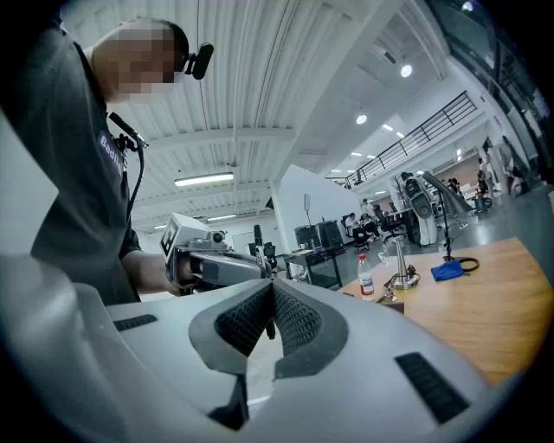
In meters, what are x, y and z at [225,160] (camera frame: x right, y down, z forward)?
(-1.064, -1.218, 2.470)

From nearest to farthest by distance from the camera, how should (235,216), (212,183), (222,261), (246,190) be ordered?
1. (222,261)
2. (212,183)
3. (246,190)
4. (235,216)

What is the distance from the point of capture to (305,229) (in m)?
3.480

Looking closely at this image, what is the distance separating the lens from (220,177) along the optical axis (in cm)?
240.9

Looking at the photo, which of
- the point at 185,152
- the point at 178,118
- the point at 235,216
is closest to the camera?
the point at 178,118

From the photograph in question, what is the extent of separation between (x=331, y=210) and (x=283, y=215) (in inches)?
61.63

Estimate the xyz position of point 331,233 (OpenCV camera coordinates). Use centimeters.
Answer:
(154.0, 39.0, 349.2)

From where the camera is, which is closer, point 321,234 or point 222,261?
point 222,261

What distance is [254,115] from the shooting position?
1614mm

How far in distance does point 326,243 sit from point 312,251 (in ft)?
5.516

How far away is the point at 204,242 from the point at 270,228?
4671 millimetres

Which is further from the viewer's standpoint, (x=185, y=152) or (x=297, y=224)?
(x=297, y=224)

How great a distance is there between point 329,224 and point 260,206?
2.417 metres

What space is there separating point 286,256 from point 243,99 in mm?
2630

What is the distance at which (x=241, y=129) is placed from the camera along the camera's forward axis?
1.756 metres

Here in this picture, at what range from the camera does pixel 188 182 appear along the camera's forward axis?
7.378 ft

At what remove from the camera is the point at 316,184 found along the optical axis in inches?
154.33

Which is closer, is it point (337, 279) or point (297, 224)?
point (337, 279)

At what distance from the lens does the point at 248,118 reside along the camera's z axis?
5.356 feet

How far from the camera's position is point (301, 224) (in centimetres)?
356.9

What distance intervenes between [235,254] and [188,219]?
104 millimetres

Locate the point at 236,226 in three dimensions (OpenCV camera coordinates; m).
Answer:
(-1.443, 0.250, 4.567)

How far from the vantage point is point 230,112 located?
4.762 feet
